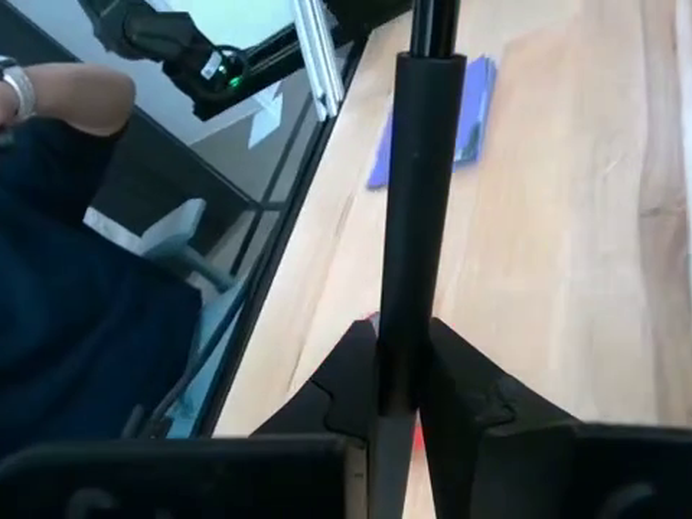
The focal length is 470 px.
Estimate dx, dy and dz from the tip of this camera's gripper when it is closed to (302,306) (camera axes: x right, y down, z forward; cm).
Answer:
(-3.7, 0.9, 16.9)

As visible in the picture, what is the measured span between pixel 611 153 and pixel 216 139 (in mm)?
3178

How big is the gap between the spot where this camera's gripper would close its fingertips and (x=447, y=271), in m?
0.119

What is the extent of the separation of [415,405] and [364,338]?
16 millimetres

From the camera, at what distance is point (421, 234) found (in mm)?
80

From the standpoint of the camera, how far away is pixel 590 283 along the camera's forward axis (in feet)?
0.573

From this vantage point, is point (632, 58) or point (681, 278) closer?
point (681, 278)

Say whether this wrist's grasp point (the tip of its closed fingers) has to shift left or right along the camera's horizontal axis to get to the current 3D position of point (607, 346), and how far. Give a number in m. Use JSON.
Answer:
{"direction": "right", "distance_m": 0.079}

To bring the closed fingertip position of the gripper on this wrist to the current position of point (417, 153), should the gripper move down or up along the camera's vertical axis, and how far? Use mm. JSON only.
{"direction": "up", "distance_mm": 35}

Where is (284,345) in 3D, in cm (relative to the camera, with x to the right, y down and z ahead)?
(-3.5, 4.9, 26.9)

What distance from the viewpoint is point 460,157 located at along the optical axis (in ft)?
0.826

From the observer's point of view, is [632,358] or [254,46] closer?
[632,358]

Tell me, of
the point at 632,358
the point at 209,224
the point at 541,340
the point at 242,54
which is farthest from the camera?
the point at 209,224

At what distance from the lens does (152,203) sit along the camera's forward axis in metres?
2.067

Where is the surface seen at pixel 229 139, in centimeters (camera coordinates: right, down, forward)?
(-74.4, -77.4, 299.3)

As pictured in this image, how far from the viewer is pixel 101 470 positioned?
34 millimetres

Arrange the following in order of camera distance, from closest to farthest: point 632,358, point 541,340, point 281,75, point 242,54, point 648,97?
point 632,358, point 541,340, point 648,97, point 281,75, point 242,54

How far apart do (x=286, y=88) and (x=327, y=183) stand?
2737 mm

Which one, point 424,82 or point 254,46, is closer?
point 424,82

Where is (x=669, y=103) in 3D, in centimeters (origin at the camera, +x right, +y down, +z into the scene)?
(13.6, -6.6, 19.3)

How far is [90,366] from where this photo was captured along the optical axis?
64.0 cm

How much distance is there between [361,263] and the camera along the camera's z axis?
26.4 cm

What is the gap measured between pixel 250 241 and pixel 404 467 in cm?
205.6

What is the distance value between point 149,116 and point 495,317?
2.086 meters

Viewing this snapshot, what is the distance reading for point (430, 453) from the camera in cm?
7.7

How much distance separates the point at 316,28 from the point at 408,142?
0.352 metres

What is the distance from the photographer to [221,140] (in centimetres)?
309.6
